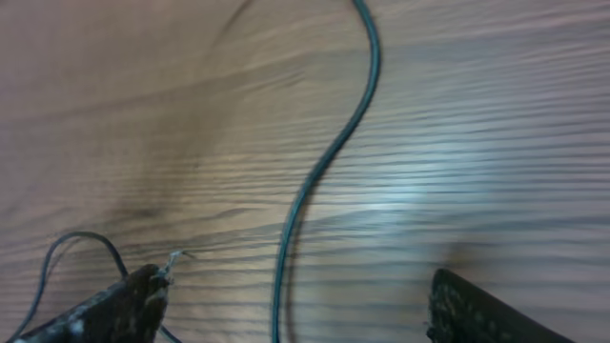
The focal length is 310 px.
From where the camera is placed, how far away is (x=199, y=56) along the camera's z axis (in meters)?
0.238

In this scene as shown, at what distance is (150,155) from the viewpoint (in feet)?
0.785

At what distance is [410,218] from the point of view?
0.161 meters

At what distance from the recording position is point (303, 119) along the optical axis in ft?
0.637

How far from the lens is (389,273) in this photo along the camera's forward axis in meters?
0.160

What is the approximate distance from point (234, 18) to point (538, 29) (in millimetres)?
190

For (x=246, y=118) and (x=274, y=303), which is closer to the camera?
(x=274, y=303)

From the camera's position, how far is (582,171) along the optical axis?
137 millimetres

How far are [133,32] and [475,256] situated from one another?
311 millimetres

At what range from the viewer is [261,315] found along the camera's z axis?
0.182m

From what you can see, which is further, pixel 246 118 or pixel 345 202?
pixel 246 118

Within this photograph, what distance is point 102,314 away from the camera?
65mm

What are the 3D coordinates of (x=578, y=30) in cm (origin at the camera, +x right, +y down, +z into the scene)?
(13.2, -6.7, 14.7)

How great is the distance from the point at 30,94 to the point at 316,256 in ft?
1.149

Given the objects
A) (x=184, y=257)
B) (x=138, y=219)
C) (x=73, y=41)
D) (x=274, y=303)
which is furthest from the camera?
(x=73, y=41)

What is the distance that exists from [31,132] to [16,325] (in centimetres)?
17.7

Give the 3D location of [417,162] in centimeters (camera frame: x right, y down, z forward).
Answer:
(6.1, -0.4, 16.4)
